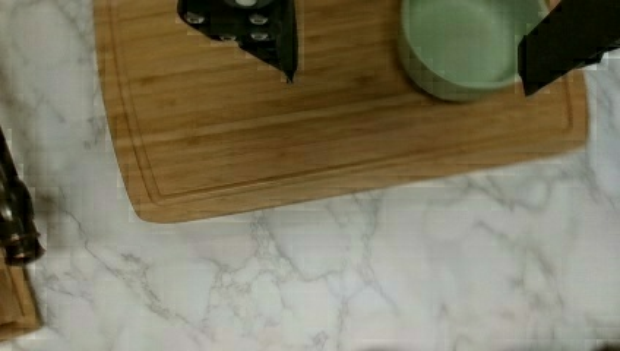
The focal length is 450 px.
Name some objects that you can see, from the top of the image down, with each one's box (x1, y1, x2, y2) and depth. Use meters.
wooden cutting board: [95, 0, 586, 222], 0.393 m
green bowl: [398, 0, 548, 101], 0.406 m

